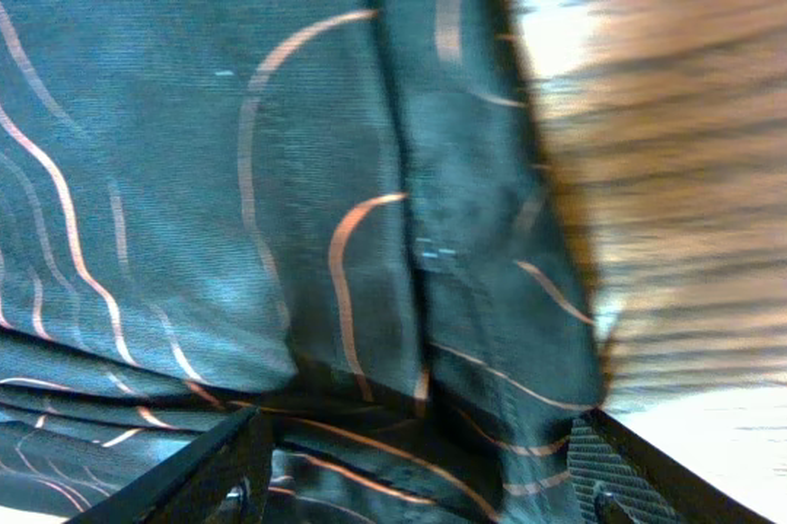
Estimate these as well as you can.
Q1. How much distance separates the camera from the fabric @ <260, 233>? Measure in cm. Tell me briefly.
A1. Depth: 8.5 centimetres.

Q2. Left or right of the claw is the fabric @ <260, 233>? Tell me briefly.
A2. Left!

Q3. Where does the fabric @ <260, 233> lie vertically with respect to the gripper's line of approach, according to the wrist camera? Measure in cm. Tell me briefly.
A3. Estimate: 4.0 centimetres up.

